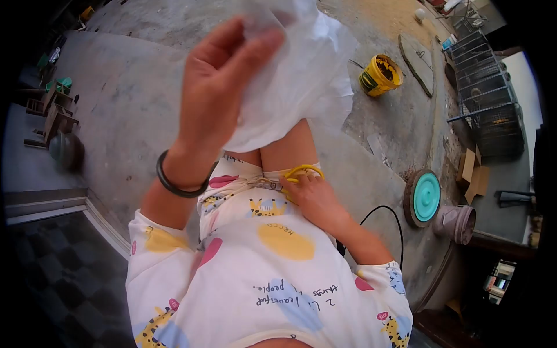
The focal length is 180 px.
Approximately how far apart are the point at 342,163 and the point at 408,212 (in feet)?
2.056

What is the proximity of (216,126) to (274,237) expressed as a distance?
244mm

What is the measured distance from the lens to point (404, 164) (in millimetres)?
1128

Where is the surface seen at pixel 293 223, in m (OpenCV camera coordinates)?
(0.035, 0.107, 0.354)

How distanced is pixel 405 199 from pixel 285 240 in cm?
110.0

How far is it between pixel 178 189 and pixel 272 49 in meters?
0.171

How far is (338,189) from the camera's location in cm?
96.1

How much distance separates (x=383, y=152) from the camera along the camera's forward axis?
1.097 metres

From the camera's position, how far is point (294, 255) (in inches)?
10.28

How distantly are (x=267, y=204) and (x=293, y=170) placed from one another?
104 mm

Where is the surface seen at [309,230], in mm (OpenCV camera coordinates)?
(66, 117, 338)

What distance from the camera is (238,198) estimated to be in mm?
404

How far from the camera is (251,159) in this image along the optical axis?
468mm

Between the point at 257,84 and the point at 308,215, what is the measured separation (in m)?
0.285

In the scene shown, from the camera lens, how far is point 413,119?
1178mm

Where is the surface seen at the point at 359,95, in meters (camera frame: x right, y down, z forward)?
(0.597, -0.547, 1.108)

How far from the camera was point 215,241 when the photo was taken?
0.869ft

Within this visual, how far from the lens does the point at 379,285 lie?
0.791 ft
